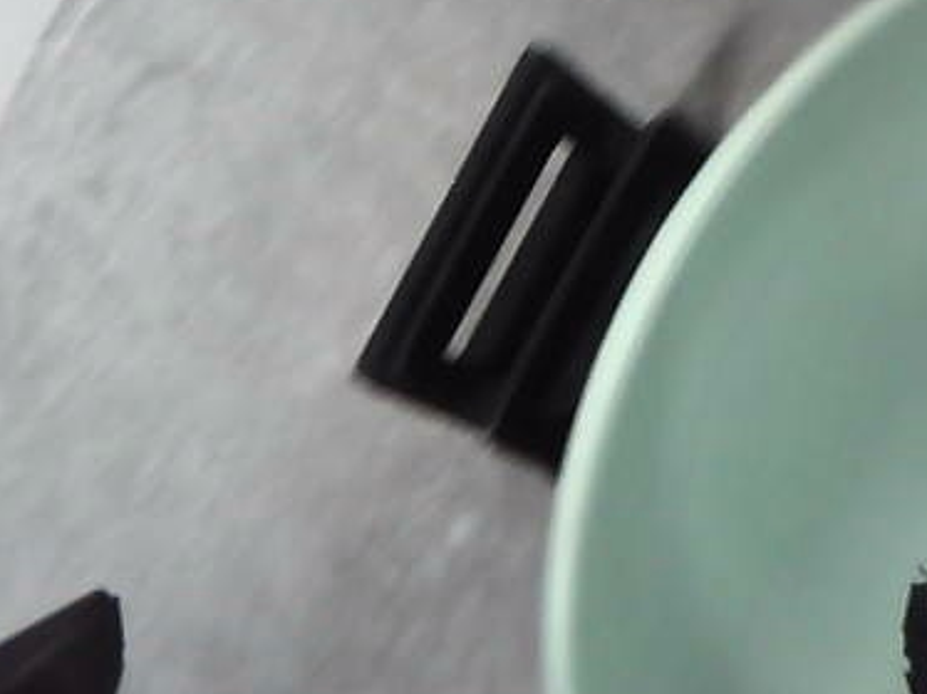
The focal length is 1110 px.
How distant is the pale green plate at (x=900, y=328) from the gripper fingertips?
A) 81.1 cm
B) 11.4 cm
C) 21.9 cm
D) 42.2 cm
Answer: B) 11.4 cm
